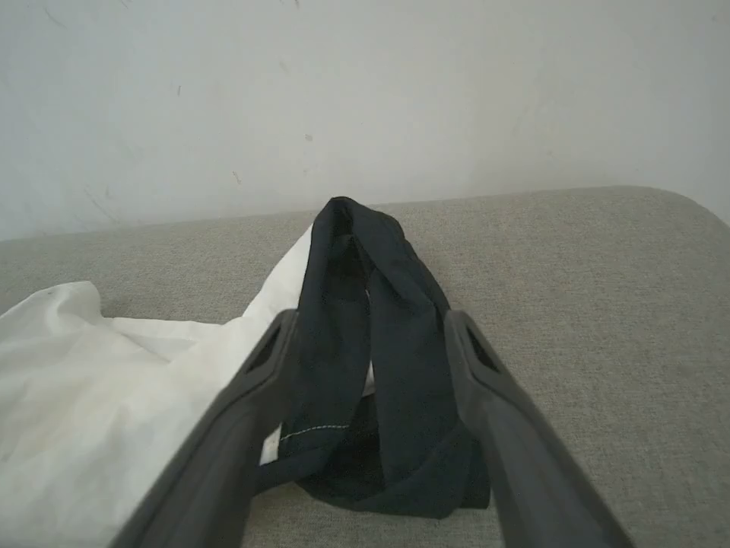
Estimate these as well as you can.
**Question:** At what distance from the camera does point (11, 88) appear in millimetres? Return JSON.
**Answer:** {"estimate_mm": 501}

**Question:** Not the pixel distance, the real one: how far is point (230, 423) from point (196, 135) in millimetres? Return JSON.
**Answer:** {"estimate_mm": 545}

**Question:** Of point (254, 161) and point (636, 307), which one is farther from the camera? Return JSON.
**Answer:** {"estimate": "point (254, 161)"}

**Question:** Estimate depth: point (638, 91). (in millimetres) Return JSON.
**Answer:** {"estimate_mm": 424}

